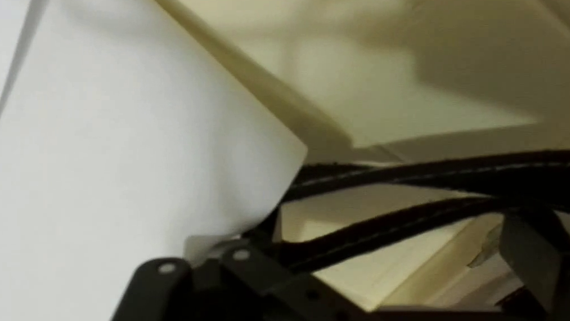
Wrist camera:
> I'd like to know which is nearer the camera: the point at 341,147 or the point at 183,165.
A: the point at 183,165
B: the point at 341,147
A
> Depth to the point at 363,108, please.
A: 9.6 cm
B: 17.5 cm
B
> the point at 438,44 or the point at 444,240 nearer to camera
A: the point at 444,240
B: the point at 438,44
B
> Say the depth of the point at 350,195.
A: 62.0 cm
B: 19.7 cm
C: 42.3 cm
D: 28.9 cm
B
> What's the 3D distance the point at 567,46 to the point at 444,240?
A: 6.7 cm
B: 10.7 cm
B
> Checking: how far is the point at 567,46 from my camera right now?
A: 38.0 cm
B: 24.7 cm
C: 16.0 cm
C
